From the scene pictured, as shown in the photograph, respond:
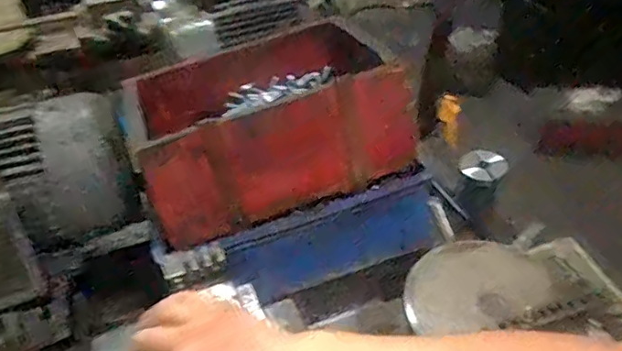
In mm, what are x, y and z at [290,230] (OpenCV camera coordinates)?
(-29, 77, 768)

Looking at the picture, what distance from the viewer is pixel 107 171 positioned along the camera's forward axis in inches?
27.41

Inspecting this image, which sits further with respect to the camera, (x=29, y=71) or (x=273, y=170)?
(x=29, y=71)

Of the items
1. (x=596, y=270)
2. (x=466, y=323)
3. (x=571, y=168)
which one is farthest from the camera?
(x=571, y=168)

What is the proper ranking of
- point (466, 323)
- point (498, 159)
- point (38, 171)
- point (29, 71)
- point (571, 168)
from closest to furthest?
point (466, 323), point (38, 171), point (498, 159), point (571, 168), point (29, 71)

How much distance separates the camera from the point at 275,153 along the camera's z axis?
28.17 inches

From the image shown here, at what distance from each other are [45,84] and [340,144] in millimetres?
888

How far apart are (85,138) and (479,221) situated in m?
0.60

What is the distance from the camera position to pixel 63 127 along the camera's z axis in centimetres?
68.3

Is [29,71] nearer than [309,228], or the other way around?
[309,228]

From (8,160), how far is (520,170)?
1.07 meters

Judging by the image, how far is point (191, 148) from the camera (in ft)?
2.14

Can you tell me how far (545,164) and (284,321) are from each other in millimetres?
835

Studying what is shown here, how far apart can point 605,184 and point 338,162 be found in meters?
0.67

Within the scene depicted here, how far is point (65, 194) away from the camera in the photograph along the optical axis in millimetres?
680

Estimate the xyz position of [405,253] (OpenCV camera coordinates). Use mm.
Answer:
(142, 117, 825)

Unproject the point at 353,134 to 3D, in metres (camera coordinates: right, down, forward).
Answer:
(0.057, -0.055, 0.737)

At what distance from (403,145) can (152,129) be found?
0.38m

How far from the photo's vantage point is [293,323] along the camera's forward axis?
24.14 inches

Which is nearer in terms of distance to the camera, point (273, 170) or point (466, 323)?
point (466, 323)

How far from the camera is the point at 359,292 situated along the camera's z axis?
830mm

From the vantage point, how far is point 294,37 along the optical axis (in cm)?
89.0

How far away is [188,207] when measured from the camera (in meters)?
0.67
